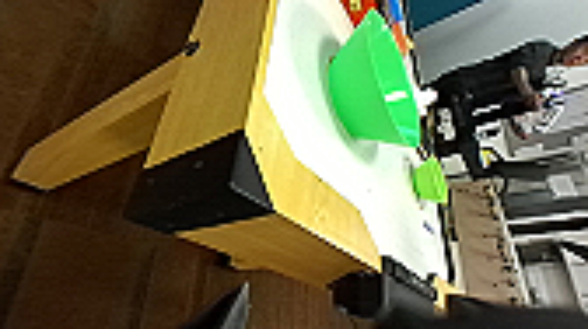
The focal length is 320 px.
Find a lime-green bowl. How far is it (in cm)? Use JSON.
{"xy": [369, 89], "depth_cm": 39.1}
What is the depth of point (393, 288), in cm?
41.5
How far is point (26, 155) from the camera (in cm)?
72.3
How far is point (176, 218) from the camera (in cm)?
27.9
